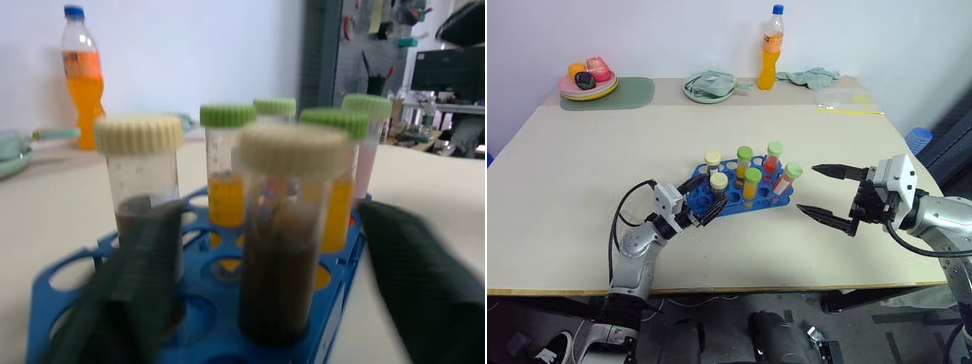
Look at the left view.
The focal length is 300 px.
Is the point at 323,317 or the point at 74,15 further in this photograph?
the point at 74,15

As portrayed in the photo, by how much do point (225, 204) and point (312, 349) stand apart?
10.0cm

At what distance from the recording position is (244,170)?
9.3 centimetres

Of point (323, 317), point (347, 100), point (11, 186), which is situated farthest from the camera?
point (11, 186)

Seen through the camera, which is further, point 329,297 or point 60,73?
point 60,73

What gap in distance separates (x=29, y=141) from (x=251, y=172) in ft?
1.55

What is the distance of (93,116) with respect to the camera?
1.829 ft

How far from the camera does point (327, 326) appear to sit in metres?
0.12

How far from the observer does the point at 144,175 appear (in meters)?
0.12

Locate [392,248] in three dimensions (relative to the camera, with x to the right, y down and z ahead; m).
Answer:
(0.039, 0.017, 0.077)

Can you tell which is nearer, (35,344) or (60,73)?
(35,344)

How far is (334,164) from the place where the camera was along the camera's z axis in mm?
85

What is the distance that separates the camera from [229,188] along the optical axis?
0.18 m

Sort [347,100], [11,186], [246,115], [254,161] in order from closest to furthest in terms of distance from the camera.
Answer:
[254,161]
[246,115]
[347,100]
[11,186]

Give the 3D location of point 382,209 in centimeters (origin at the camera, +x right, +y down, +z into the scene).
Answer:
(4.2, 0.8, 8.8)

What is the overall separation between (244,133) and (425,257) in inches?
2.29

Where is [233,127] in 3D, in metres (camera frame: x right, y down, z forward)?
(-0.005, -0.031, 0.168)

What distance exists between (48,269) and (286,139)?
0.13m

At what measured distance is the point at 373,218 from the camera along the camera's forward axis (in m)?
0.09

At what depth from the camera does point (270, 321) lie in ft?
0.34

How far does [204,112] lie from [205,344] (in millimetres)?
118

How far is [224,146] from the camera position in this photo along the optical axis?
0.17 metres

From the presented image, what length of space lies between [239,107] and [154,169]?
73 mm
